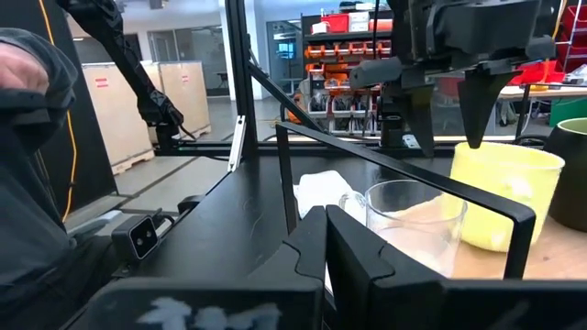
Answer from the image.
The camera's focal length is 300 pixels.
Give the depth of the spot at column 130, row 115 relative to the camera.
301.9 centimeters
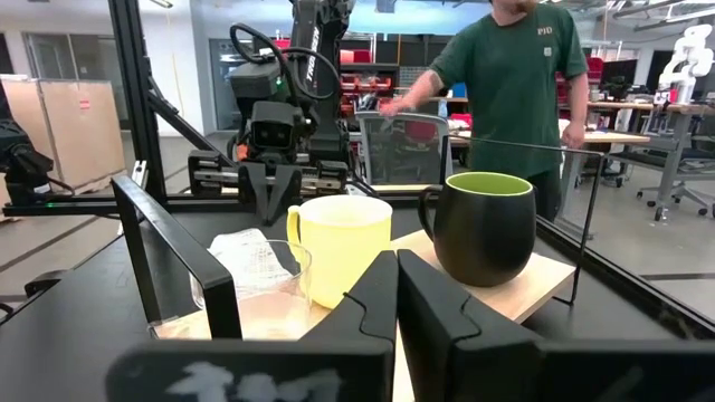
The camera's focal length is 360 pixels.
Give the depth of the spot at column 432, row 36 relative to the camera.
405.0 centimeters
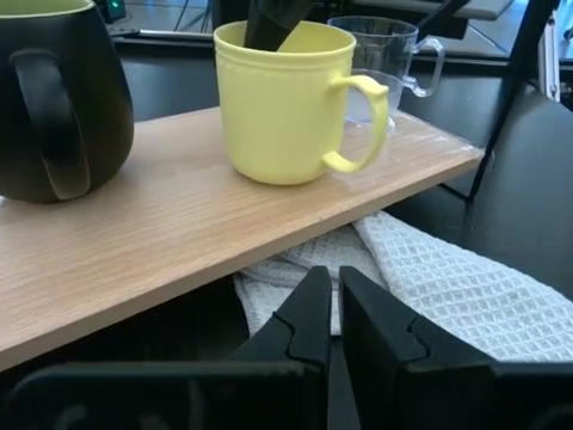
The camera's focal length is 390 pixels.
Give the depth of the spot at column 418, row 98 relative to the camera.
53.8 centimeters
